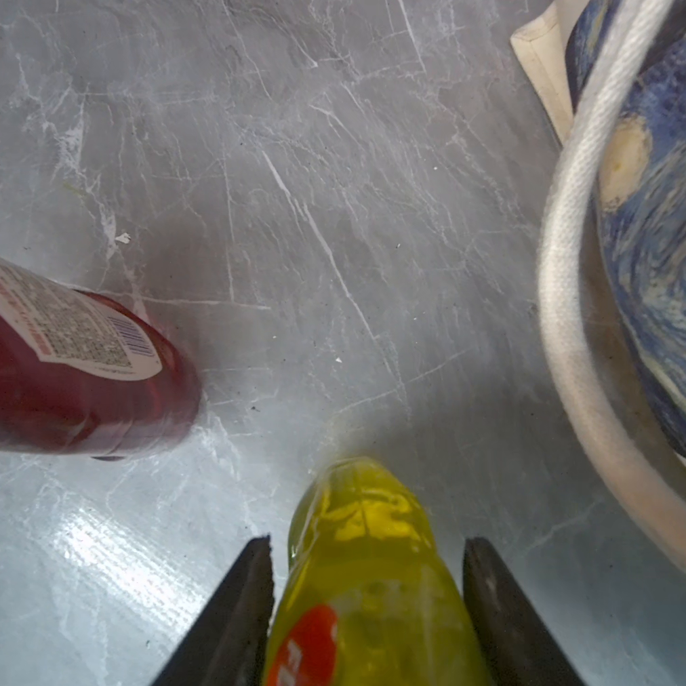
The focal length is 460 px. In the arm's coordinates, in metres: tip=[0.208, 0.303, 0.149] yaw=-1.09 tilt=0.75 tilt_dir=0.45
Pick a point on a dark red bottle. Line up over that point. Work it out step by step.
Dark red bottle: pixel (37, 368)
Spot straight below the gripper: (362, 498)
Error right in the image ≈ -0.091 m
Error up in the image ≈ 0.040 m
Image right, in the arm's axes = (cos(yaw), sin(yaw)) = (cos(-1.09), sin(-1.09)) = (0.462, -0.887)
Image up, in the arm's axes = (-sin(yaw), cos(yaw)) = (0.887, 0.462)
Move = error right · image right + error up · image up = -0.091 · (0.462, -0.887) + 0.040 · (0.887, 0.462) = (-0.007, 0.099) m
Goal = tip + move = (0.208, 0.303) + (-0.007, 0.099) = (0.201, 0.402) m
Length of the move = √((-0.007)² + 0.099²) = 0.099 m
Lined up before the move (within 0.02 m)? 0.099 ≥ 0.02, so no
